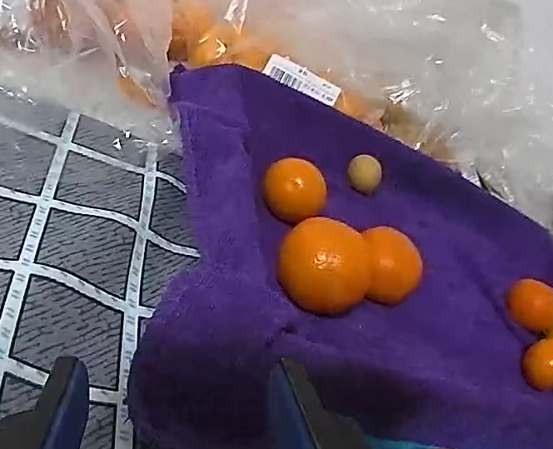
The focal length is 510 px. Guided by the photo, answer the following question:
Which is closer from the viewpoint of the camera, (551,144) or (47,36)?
(47,36)

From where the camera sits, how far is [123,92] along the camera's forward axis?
0.247 metres

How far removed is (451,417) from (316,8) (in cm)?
32.0

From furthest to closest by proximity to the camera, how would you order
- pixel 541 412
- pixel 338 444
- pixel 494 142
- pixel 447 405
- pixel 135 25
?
pixel 494 142, pixel 135 25, pixel 541 412, pixel 447 405, pixel 338 444

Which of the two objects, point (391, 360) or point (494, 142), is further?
point (494, 142)

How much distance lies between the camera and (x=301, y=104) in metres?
0.323

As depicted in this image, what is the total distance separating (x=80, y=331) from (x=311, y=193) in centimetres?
13.5

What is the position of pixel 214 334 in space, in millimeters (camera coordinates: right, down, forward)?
(-17, 32, 145)

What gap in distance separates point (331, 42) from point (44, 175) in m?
0.279

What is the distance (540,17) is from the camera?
1.470 feet

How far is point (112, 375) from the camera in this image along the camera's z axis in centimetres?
15.5

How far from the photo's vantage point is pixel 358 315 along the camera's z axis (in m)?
0.243

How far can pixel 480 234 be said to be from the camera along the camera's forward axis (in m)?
0.398

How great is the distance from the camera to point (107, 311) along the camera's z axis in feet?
0.560

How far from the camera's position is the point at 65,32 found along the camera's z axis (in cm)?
23.2

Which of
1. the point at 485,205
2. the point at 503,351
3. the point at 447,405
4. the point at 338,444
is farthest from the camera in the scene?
the point at 485,205

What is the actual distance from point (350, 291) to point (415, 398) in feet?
0.177

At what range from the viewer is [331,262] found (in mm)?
209

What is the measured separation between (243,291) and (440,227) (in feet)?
0.835

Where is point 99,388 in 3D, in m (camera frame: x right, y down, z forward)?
(-0.055, 0.052, 0.149)

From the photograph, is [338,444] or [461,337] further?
[461,337]

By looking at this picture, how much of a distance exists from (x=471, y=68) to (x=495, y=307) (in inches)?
9.30

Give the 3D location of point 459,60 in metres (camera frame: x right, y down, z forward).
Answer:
(0.176, -0.152, 0.445)
